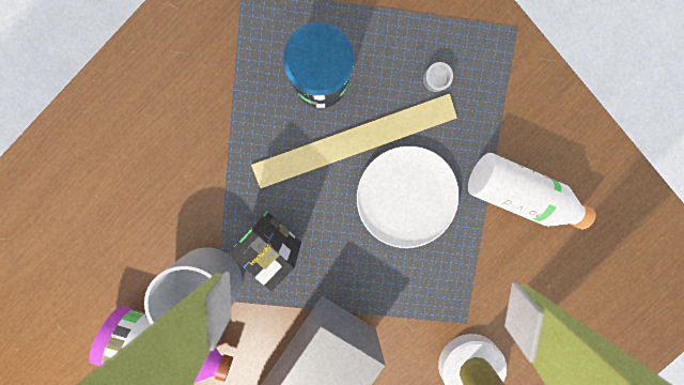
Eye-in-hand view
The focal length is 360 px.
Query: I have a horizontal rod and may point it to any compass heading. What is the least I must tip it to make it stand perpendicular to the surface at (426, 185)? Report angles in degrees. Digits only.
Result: 90
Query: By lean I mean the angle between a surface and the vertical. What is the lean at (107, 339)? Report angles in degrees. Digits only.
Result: 64
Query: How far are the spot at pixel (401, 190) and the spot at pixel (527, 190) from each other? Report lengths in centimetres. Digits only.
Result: 14.9
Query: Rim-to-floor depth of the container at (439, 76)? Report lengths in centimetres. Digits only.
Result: 1.2
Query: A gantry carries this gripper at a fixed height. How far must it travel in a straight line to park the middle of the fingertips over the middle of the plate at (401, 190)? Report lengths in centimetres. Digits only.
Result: 9.1
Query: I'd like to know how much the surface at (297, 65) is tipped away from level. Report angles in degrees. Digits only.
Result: 0
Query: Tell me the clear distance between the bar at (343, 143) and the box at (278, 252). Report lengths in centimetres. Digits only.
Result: 3.1
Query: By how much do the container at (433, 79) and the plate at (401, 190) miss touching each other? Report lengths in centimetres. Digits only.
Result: 7.3
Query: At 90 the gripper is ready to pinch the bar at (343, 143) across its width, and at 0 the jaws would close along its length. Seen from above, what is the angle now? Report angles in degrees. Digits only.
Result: 22
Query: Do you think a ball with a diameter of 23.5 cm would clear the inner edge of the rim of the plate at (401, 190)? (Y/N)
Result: N
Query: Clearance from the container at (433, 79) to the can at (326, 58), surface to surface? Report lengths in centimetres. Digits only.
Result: 9.6
